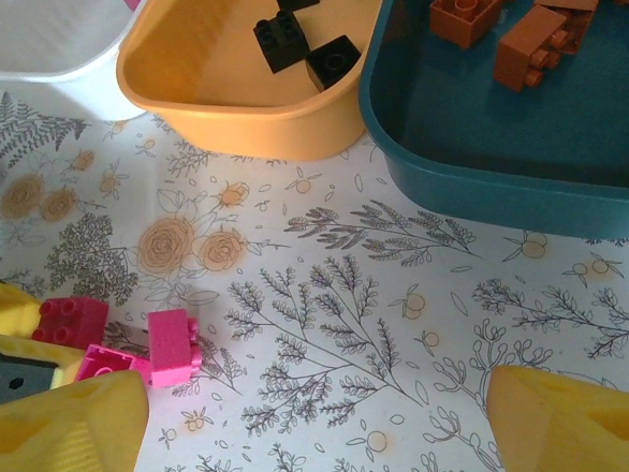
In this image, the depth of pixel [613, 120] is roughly 22.8 centimeters.
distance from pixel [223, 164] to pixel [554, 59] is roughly 21.1 centimeters
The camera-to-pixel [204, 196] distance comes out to 28.0 centimeters.
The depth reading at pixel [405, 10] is 23.5 centimeters.
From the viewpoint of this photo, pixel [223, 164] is 28.7 centimeters away.
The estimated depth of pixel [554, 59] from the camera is 23.3 centimeters.
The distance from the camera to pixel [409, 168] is 17.7 centimeters.
